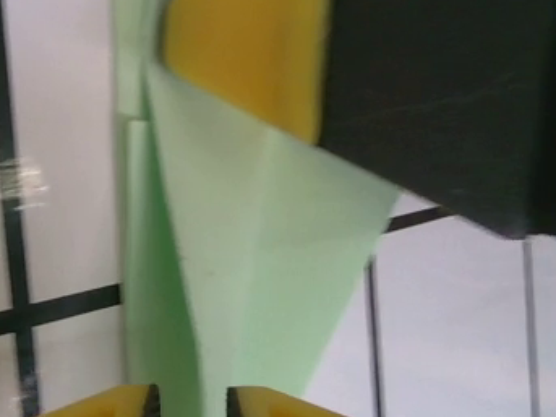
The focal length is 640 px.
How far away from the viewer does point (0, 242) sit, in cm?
Roughly 10.1 cm.
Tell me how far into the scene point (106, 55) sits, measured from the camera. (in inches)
Roughly 4.5 in.
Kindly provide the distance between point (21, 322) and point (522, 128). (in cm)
Roughly 8.4 cm.
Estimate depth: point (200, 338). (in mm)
Roughly 134 mm.
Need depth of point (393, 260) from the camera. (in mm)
Roughly 187 mm.
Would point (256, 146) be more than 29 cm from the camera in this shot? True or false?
False.
